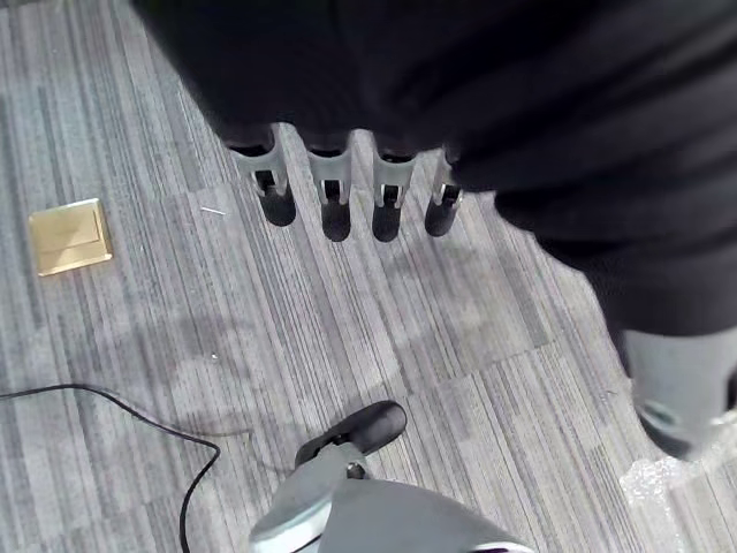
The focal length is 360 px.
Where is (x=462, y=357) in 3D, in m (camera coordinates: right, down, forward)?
(0.155, 0.110, 0.646)

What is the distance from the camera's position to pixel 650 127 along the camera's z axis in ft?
0.174

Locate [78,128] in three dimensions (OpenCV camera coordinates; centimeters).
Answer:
(-54.0, -30.6, 64.4)

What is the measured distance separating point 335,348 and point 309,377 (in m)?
0.066

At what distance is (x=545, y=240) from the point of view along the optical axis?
7.8cm

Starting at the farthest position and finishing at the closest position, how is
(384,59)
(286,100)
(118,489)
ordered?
(118,489)
(286,100)
(384,59)

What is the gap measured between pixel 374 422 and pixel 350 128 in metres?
0.510

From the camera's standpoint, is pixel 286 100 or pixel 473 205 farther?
pixel 473 205

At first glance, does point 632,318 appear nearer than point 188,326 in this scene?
Yes

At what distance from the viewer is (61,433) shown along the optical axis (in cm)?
56.1

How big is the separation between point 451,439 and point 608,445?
28.8 cm

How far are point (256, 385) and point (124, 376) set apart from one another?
0.697 ft

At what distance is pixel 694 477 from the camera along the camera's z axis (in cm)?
64.6

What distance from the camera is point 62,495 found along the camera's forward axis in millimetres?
548

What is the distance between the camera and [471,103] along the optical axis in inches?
2.40

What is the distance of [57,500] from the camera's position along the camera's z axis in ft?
1.793

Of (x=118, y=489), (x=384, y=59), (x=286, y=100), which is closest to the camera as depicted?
(x=384, y=59)

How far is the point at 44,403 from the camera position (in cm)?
56.5

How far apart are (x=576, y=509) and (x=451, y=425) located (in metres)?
0.257

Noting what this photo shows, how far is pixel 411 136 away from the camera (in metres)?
0.077

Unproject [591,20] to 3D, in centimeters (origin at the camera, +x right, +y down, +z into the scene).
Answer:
(3.7, -4.8, 6.2)
